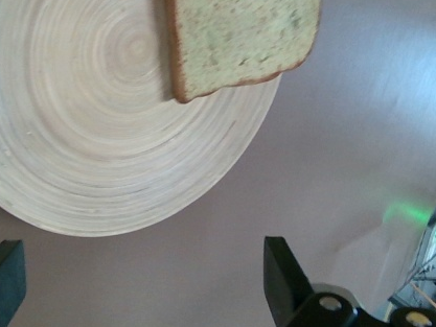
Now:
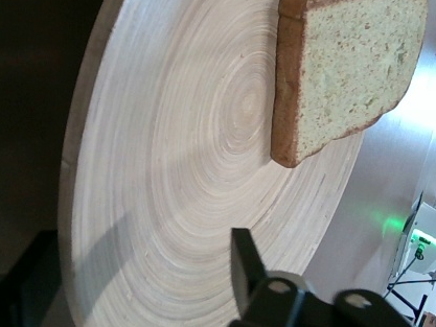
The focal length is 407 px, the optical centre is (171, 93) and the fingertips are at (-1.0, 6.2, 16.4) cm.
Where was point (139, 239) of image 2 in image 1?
[20, 120]
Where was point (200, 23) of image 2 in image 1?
out of view
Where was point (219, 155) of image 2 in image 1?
[108, 82]
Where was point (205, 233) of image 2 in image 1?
[97, 139]
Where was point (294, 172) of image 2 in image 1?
[200, 113]
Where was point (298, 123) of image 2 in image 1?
[182, 67]
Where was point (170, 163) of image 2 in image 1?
[53, 77]
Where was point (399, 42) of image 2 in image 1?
[289, 9]
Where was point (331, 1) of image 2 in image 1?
out of view
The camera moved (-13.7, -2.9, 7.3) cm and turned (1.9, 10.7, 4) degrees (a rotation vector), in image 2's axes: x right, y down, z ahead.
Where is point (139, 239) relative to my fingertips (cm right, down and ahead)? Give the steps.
Same point in image 1: (20, 120)
Lens distortion: small
Without the rotation = (20, 120) rotated by (-1.9, -10.7, -4) degrees = (-72, 151)
Shift in x = -72 - 139 = -211 px
Pixels from centre = -72 - 171 = -243 px
Depth = (focal length * move right - pixels from centre * move ahead) / shift = (407 * (-13.7) - (-243) * 7.3) / (-211) = (-5575.9 - (-1773.9)) / (-211) = -3802 / (-211) = 18.0 cm
Right of the camera = (x - centre x) * depth / focal length = (139 - 171) * 18.0 / 407 = -1.4 cm
Down from the camera = (y - centre y) * depth / focal length = (239 - 93) * 18.0 / 407 = 6.5 cm
From the fingertips = (right, down, depth) - fingertips = (-1.4, 6.5, 18.0) - (-1.0, 6.2, 16.4) = (-0.4, 0.3, 1.6) cm
Is that point where the fingertips would close? no
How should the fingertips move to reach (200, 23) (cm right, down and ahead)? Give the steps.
Same point in image 1: out of view, so can't triangulate
Depth by eye ~ 18.5 cm
Right of the camera = (x - centre x) * depth / focal length = (200 - 171) * 18.5 / 407 = 1.3 cm
Down from the camera = (y - centre y) * depth / focal length = (23 - 93) * 18.5 / 407 = -3.2 cm
From the fingertips = (right, down, depth) - fingertips = (1.3, -3.2, 18.5) - (-1.0, 6.2, 16.4) = (2.3, -9.4, 2.1) cm
Is that point where the fingertips would close? no
